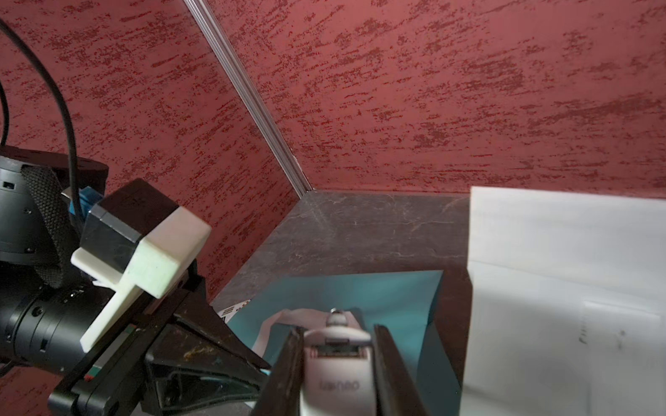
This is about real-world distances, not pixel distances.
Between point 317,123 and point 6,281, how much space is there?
563mm

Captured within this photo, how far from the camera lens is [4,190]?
0.559ft

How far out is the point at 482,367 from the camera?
0.583 ft

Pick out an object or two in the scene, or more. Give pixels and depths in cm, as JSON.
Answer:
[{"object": "glossy white stapler", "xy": [336, 384], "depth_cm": 7.6}]

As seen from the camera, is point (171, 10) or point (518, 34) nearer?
point (518, 34)

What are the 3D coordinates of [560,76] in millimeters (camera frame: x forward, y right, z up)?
(353, 291, 157)

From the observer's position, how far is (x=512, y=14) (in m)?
0.337

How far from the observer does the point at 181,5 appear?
1.965 ft

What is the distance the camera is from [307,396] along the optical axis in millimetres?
71

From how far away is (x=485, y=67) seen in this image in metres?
0.392

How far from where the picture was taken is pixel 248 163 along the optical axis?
748mm

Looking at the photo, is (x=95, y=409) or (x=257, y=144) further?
(x=257, y=144)

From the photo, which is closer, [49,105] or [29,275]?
[29,275]

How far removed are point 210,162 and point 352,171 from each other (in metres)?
0.348

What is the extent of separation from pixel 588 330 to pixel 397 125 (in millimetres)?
455

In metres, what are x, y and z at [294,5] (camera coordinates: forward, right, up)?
(0.493, -0.070, 0.346)

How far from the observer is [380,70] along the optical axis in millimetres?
485

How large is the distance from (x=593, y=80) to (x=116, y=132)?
765 mm
